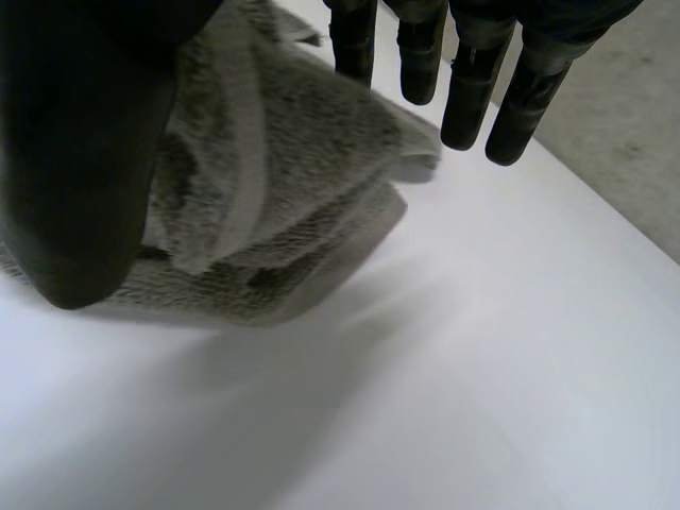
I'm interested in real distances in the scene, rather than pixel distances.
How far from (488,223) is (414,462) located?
25.7 centimetres

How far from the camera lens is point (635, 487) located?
9.88 inches

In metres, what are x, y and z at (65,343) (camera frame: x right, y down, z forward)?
(-0.111, 0.038, 0.171)

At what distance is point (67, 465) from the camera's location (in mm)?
146

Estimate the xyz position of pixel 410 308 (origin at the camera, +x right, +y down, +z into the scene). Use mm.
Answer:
(48, 37, 269)

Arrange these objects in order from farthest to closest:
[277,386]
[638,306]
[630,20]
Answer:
[630,20] → [638,306] → [277,386]

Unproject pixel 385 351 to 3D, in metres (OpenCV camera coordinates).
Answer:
(0.028, 0.057, 0.238)

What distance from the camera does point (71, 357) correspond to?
0.168 meters

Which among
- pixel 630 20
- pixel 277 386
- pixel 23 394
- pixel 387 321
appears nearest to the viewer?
pixel 23 394

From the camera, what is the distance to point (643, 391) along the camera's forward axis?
324mm

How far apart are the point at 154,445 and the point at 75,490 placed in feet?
0.089

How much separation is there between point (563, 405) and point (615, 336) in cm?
13.5

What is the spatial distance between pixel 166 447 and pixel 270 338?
6.8cm

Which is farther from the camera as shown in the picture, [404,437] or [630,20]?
[630,20]

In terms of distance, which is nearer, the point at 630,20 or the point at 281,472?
the point at 281,472

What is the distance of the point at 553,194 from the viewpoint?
542 mm

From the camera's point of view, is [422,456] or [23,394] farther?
[422,456]

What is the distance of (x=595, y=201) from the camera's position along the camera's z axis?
0.615 m

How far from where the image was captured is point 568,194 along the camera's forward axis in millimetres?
575

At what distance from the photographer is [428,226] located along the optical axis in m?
0.345

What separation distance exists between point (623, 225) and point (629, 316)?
0.251 m

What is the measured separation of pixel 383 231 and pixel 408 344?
9.3 centimetres

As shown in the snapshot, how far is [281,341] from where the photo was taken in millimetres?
213
